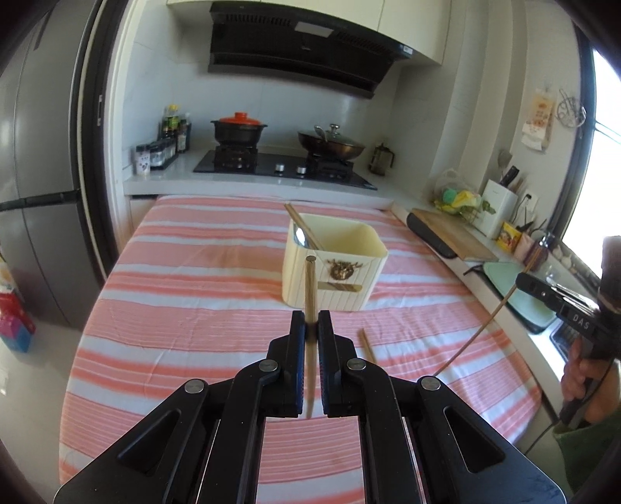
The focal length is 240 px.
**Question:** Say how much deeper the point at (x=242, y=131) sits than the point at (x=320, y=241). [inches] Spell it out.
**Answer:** fifteen inches

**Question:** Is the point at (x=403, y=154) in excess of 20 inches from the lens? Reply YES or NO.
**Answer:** YES

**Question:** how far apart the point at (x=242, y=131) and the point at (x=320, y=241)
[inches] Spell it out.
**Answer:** twenty-seven inches

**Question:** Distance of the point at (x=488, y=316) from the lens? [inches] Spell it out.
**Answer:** nineteen inches

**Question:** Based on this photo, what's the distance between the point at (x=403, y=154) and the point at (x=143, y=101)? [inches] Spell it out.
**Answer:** fifty inches

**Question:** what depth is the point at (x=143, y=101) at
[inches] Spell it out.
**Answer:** twenty-four inches

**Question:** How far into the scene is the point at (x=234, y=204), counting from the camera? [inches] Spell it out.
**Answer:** twenty-eight inches

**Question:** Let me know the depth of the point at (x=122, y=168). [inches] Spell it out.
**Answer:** twenty-three inches

